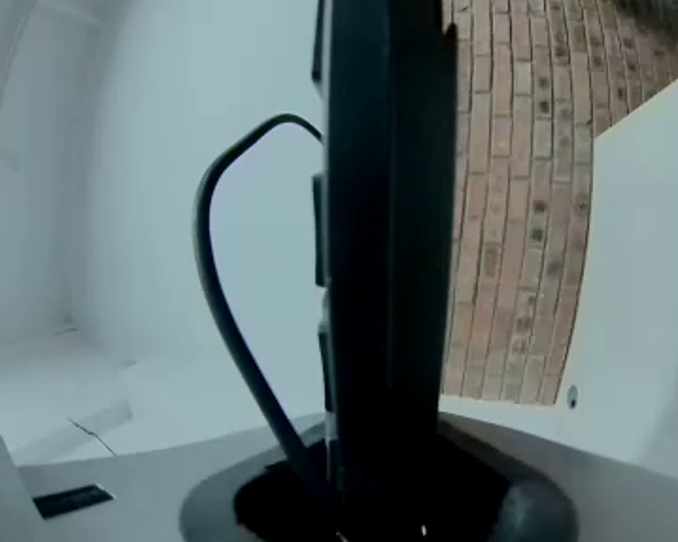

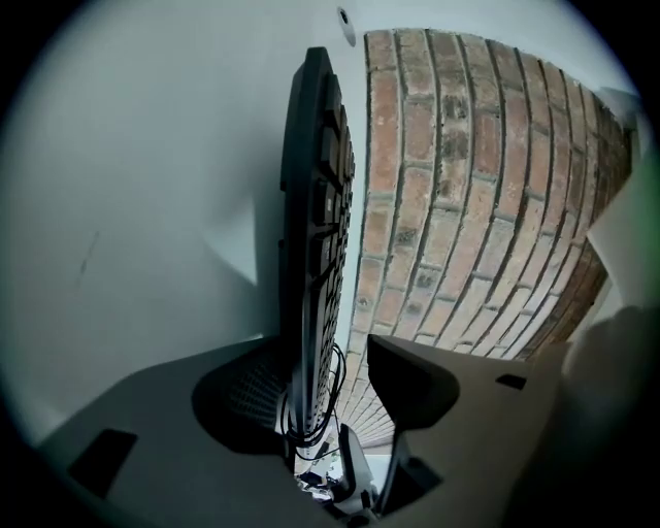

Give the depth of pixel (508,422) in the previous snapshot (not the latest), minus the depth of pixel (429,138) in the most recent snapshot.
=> 0.557 meters
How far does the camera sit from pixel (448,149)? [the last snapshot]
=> 0.210 meters
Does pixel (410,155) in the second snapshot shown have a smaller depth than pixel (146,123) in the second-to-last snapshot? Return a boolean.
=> true
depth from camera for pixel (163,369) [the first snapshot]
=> 1.162 meters
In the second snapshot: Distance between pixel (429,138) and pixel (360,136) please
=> 0.131 meters
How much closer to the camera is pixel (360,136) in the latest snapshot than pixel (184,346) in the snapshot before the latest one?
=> 0.896 meters
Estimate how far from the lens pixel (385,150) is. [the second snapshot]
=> 0.259 meters
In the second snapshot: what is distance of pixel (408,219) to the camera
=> 0.299 meters
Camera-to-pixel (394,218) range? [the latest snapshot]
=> 0.311 meters
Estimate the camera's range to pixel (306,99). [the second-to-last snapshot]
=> 0.844 meters
